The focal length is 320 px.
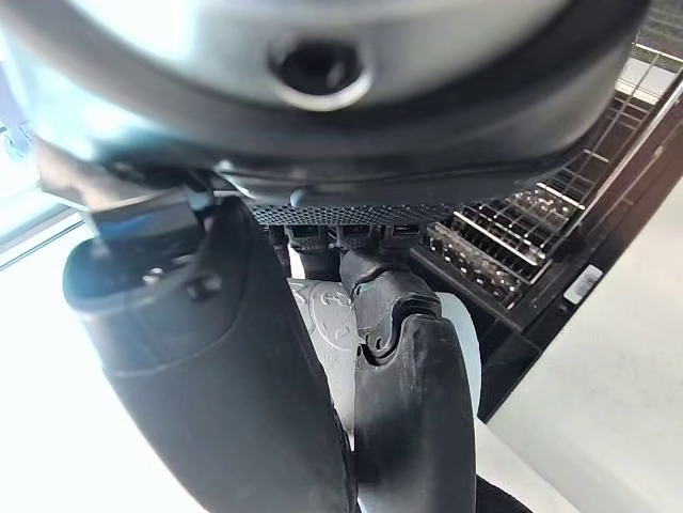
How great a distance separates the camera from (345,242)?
123 mm

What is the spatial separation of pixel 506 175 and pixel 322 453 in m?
0.071

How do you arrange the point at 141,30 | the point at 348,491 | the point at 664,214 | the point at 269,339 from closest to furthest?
the point at 141,30
the point at 269,339
the point at 348,491
the point at 664,214

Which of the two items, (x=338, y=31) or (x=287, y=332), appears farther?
(x=287, y=332)

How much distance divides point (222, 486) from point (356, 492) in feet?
0.150

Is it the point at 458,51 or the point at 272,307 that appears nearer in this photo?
the point at 458,51

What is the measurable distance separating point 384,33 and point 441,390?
7.2 centimetres

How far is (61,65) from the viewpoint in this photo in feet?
0.123

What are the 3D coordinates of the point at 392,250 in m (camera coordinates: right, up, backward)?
(0.019, 0.006, -0.117)

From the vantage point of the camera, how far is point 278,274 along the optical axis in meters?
0.067

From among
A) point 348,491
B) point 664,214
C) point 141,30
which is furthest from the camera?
point 664,214

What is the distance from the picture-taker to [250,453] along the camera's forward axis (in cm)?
6.2

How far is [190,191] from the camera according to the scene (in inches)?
2.08

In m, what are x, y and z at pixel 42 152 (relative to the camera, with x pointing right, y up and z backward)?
(-0.045, 0.017, -0.048)

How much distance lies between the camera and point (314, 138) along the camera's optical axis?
4.8 centimetres

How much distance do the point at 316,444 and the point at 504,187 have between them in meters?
0.068

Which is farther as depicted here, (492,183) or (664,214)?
(664,214)

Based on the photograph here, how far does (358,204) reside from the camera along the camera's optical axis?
2.59 inches

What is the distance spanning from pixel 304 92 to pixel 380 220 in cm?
4.1

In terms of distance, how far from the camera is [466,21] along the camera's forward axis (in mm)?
39

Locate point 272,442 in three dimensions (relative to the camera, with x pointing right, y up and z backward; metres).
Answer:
(-0.014, -0.035, -0.064)

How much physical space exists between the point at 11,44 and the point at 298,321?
0.060 metres

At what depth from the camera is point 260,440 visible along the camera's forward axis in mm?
62
